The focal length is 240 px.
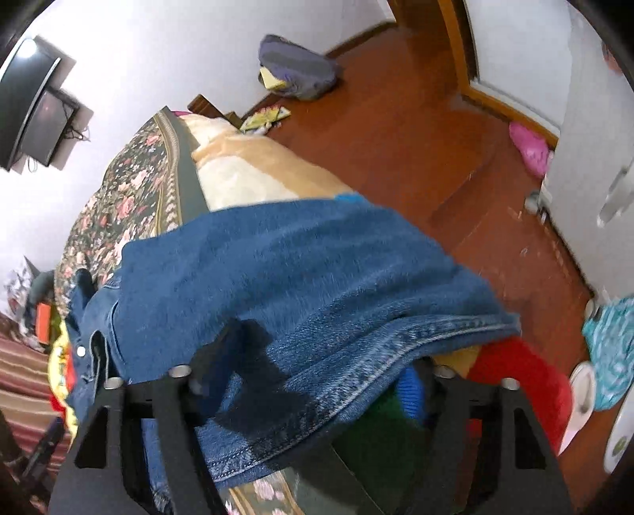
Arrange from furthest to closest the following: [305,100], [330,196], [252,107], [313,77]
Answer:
1. [252,107]
2. [305,100]
3. [313,77]
4. [330,196]

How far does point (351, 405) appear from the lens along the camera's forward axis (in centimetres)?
7.5

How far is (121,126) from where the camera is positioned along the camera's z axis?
90.3 cm

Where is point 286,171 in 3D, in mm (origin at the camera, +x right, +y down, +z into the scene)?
(-21, -83, 212)

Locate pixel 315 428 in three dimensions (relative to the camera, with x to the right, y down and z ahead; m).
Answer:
(0.002, 0.057, 0.070)

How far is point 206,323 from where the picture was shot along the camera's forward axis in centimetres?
11.6

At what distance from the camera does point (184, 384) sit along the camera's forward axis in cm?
6.4

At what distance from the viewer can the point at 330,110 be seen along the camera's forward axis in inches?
39.85

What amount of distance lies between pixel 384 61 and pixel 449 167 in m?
0.900

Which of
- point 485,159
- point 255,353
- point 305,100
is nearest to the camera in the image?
point 255,353

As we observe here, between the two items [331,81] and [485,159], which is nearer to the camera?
[485,159]

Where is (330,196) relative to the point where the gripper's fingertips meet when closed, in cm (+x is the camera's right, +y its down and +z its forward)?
(1.6, -8.9, 6.0)

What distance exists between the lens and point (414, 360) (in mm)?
81

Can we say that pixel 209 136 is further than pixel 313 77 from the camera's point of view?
No

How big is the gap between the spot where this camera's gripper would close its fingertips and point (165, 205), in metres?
0.208

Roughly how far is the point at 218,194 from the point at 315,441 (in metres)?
0.194

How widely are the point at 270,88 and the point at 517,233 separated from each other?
51.08 inches

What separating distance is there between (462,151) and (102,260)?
39.74 inches

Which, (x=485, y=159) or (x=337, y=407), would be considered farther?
(x=485, y=159)

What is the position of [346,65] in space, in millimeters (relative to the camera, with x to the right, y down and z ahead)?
(226, -1193, 1109)

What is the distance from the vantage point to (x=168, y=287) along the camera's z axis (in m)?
0.140

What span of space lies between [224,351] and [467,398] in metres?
0.085

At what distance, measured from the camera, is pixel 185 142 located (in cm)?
36.3

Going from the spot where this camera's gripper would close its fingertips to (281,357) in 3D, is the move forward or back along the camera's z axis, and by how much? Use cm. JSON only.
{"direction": "back", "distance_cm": 3.5}

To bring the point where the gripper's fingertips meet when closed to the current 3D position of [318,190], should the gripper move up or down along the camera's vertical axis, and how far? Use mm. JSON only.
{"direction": "up", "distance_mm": 95}

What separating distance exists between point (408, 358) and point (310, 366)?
38 mm

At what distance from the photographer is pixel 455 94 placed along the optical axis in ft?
2.331
